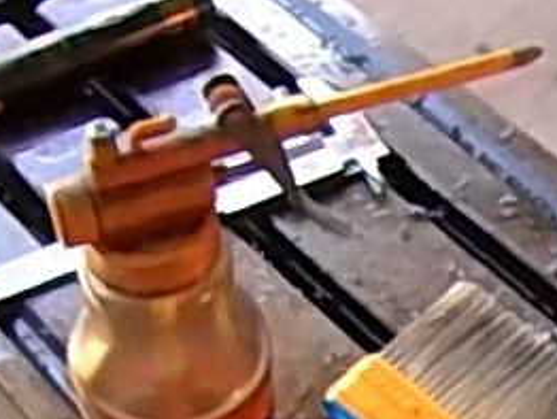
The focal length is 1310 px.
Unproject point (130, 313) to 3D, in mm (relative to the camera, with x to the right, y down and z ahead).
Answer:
(-47, 33, 418)

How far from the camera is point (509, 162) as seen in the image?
0.564 m

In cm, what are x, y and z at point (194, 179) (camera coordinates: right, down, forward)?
(-2.4, -0.9, 38.6)

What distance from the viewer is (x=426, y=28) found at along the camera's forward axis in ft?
6.262

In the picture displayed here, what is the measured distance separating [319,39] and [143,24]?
81 mm

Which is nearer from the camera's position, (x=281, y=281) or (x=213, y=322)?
(x=213, y=322)

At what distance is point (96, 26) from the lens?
0.589 meters

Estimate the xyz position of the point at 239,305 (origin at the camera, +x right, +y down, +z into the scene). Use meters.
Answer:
(-0.013, 0.032, 0.439)

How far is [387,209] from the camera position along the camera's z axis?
0.546 meters

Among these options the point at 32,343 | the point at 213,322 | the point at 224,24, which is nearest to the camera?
the point at 213,322

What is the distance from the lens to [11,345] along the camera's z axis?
1.665ft

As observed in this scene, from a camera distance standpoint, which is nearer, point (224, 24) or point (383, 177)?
point (383, 177)

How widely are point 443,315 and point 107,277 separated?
155mm

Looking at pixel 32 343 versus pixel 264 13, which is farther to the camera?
pixel 264 13

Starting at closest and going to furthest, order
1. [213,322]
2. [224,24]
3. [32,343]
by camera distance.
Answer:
[213,322]
[32,343]
[224,24]

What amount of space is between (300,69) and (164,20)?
2.55 inches

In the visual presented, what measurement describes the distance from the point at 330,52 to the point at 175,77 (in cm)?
7.2

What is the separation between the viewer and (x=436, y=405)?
469 mm

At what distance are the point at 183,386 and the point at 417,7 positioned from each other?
5.054 ft

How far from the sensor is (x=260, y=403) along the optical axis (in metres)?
0.476

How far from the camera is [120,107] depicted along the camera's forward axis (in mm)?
596

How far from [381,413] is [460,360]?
39 millimetres

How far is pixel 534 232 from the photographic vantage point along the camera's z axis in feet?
1.754
